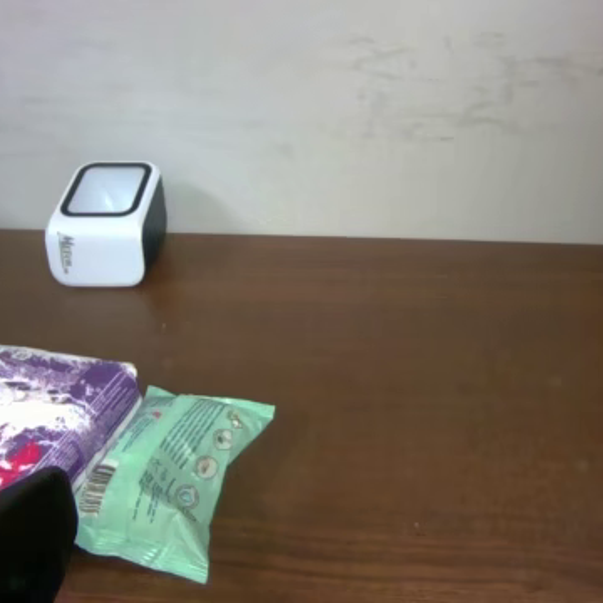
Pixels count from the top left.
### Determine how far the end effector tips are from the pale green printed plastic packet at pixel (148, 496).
Approximately 194 millimeters.

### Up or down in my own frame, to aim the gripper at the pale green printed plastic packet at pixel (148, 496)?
Down.

